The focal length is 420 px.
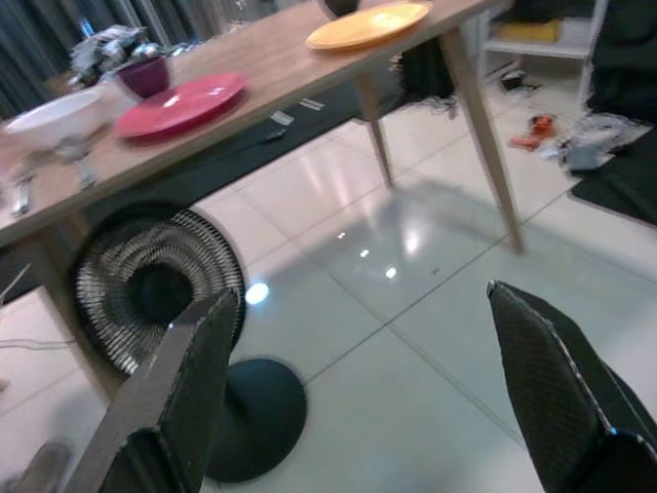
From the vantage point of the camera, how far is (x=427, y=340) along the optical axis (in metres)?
0.95

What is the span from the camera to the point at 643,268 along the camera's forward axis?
0.96 m

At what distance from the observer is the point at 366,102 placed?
1.26 metres

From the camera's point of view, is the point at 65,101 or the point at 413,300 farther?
the point at 413,300

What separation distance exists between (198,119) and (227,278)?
26.8cm

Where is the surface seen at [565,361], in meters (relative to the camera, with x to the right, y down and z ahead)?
(0.042, 0.021, 0.075)

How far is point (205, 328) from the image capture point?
87 mm

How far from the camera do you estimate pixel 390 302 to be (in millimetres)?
1056

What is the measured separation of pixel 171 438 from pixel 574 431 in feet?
0.22

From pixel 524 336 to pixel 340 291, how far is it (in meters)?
1.04

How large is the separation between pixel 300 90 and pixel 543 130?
1.21 metres

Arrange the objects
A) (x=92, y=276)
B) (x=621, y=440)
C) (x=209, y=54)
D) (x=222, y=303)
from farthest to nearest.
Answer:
(x=209, y=54) → (x=92, y=276) → (x=222, y=303) → (x=621, y=440)

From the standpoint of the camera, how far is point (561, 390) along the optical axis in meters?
0.07

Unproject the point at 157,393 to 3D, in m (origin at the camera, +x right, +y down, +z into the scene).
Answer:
(-0.029, 0.025, 0.069)

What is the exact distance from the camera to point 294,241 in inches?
52.81

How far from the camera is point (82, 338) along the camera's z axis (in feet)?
1.87

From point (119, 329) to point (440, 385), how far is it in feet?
2.02

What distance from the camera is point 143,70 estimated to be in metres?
0.64

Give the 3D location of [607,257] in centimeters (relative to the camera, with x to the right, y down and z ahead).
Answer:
(67.0, 3.1, 101.5)

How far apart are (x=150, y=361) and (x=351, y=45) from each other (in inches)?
25.11

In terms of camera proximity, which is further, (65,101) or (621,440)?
(65,101)

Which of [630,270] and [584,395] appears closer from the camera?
[584,395]

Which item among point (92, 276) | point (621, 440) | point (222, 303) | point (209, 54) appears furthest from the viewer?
point (209, 54)
